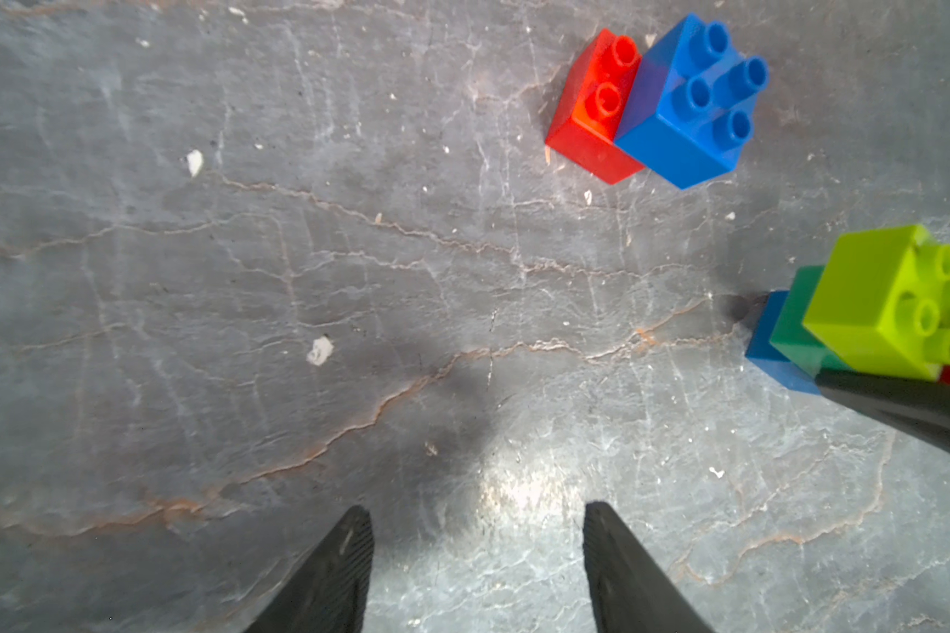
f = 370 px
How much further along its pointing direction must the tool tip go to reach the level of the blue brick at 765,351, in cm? 7.1 cm
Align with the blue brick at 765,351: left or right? right
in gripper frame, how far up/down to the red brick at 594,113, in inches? up by 3.5 in
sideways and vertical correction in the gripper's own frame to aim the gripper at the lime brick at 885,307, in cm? right by 12.0 cm and up by 4.2 cm
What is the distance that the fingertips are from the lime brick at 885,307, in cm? 13.2 cm
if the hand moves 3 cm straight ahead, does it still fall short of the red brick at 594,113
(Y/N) Y
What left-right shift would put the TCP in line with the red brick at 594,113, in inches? right by 1.5 in
